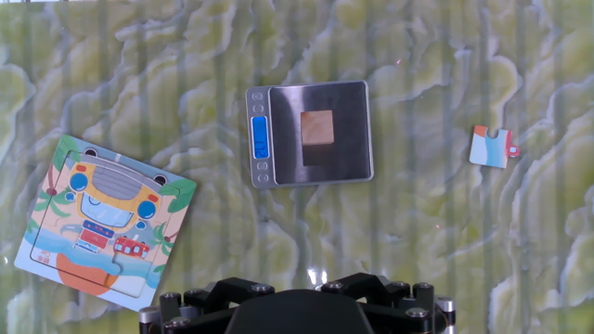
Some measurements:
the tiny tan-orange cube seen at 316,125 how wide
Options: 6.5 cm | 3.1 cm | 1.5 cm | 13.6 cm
3.1 cm
